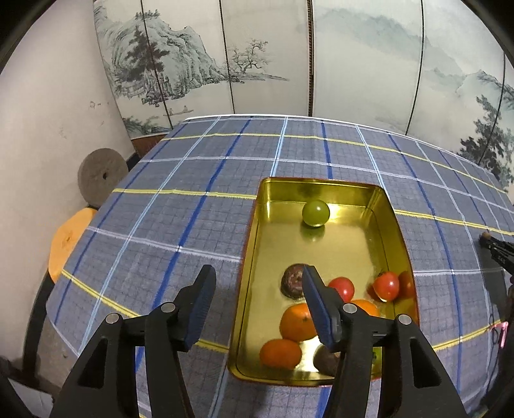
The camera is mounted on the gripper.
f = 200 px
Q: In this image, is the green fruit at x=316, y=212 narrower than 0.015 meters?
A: No.
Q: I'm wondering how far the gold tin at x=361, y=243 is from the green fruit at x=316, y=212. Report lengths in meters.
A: 0.077 meters.
